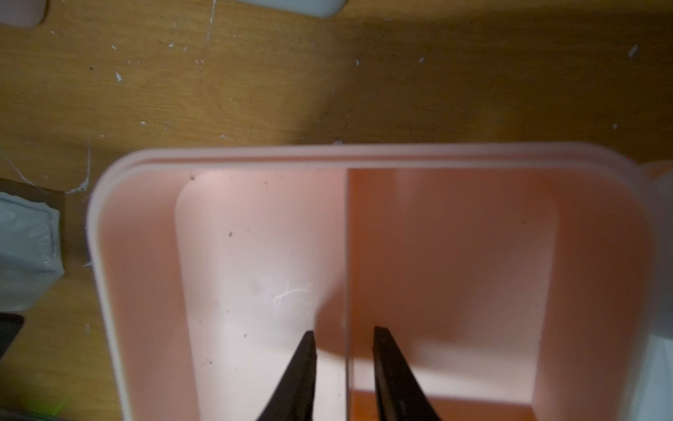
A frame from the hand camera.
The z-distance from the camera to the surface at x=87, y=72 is 19.8 cm.
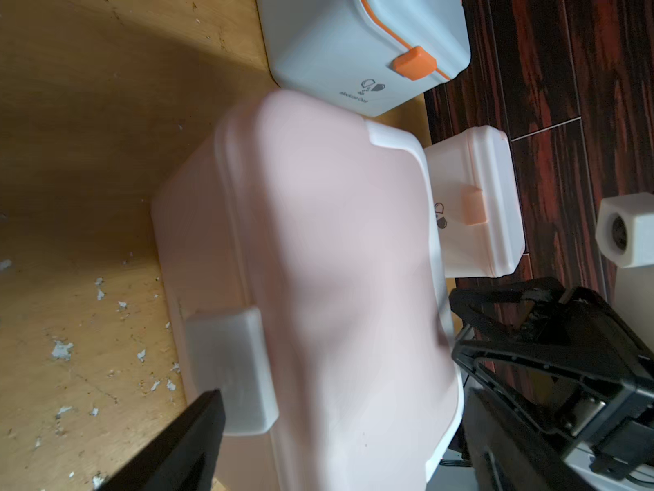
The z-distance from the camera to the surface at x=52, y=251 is 17.1 cm.
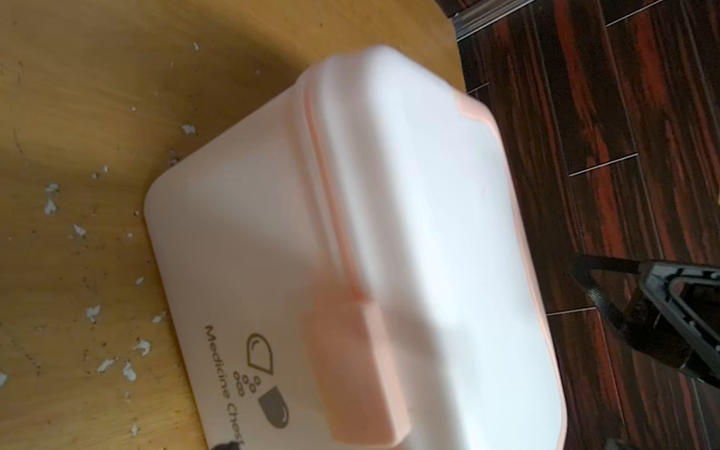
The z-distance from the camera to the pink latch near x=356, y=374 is 13.0 cm.
